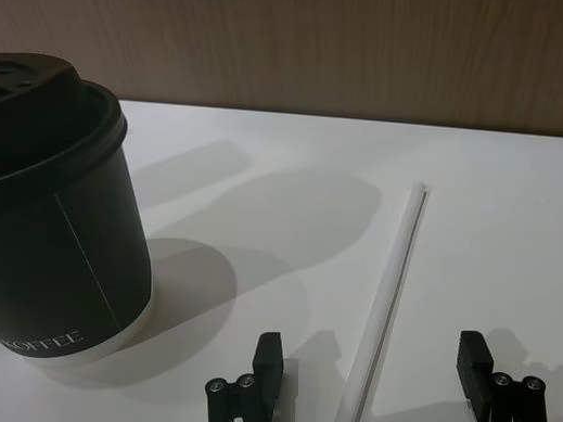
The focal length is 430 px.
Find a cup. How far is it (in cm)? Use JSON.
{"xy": [53, 215], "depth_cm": 13.3}
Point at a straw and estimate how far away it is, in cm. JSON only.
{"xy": [391, 283], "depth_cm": 22.1}
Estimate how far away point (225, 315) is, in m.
0.205
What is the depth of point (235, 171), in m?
0.299
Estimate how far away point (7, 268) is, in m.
0.136
